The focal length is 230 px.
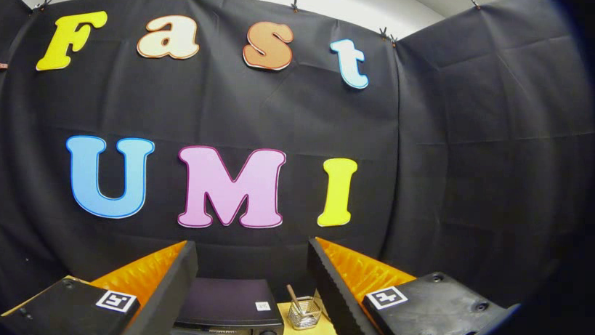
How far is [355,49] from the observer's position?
34.76 inches

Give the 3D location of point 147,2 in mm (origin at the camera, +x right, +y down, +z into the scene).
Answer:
(-545, -724, 530)

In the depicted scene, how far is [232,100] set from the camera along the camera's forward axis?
70.1cm

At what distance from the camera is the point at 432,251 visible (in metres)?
0.76

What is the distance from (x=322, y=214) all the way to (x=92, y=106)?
2.984 feet

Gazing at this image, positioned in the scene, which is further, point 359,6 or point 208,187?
point 359,6

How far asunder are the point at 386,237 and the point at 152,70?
1203 mm

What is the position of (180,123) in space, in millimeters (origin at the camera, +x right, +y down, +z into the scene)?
(-358, -153, 644)

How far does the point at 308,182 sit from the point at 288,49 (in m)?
0.56

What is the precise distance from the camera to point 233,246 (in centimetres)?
72.6

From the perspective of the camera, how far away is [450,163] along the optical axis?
0.76 metres

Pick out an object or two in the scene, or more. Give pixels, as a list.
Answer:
- dark toaster oven (227, 320)
- small wire basket (304, 313)

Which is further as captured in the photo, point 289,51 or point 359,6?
point 359,6

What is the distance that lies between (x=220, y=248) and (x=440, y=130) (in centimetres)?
95.8

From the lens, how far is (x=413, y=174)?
3.009ft

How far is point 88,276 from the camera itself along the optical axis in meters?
0.52

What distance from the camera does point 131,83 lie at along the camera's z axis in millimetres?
564
